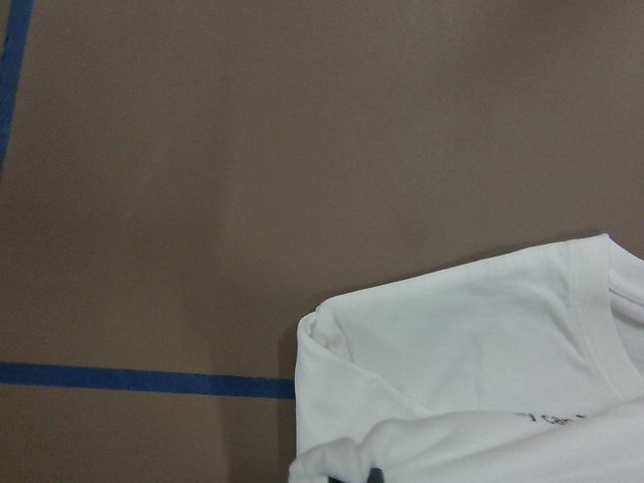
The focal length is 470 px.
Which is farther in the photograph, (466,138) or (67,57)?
(466,138)

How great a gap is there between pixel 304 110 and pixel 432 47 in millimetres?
88

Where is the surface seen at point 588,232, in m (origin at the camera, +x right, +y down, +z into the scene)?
(0.161, -0.007, 0.284)

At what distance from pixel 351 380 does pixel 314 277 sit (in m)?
0.056

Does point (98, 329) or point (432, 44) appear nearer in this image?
point (98, 329)

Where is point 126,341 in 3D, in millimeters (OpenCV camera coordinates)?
(-95, 47, 227)

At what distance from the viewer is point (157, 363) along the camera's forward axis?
229mm

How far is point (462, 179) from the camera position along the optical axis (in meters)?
0.271

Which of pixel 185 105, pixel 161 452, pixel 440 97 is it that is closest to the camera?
pixel 161 452

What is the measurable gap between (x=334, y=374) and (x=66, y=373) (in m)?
0.127

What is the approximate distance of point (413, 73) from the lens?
0.892 ft

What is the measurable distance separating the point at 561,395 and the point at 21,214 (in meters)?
0.300

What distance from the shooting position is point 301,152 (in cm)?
25.4

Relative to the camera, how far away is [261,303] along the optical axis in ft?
0.791

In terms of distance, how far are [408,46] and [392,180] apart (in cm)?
8.1

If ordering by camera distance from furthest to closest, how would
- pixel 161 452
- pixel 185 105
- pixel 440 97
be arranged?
pixel 440 97 → pixel 185 105 → pixel 161 452

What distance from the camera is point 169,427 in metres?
0.226

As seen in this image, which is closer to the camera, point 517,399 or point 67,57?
point 67,57

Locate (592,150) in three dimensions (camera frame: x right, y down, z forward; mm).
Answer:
(168, -59, 291)

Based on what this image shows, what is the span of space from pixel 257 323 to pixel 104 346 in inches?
2.89

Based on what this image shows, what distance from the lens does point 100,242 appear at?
0.229 m

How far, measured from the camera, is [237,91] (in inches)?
9.86

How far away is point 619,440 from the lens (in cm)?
25.0
